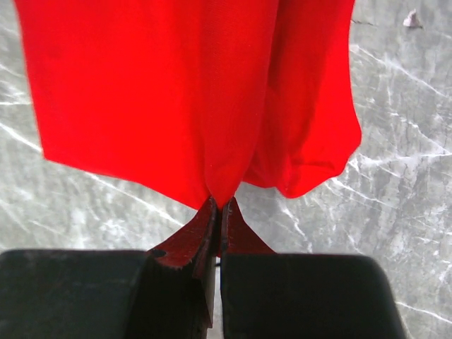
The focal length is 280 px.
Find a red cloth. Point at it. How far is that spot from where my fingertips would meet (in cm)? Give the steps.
Where the fingertips would meet: at (221, 202), depth ≈ 14.9 cm
Red cloth: at (187, 99), depth ≈ 19.6 cm
Ahead = object depth − fingertip depth = 19.6 − 14.9 = 4.7 cm
Right of the fingertips ≈ -2.6 cm
Down from the fingertips ≈ -6.7 cm
Distance = √(ahead² + right² + down²) = √(4.7² + (-2.6)² + (-6.7)²) = 8.6 cm
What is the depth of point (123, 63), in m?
0.20
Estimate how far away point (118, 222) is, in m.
0.25
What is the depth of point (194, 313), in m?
0.06
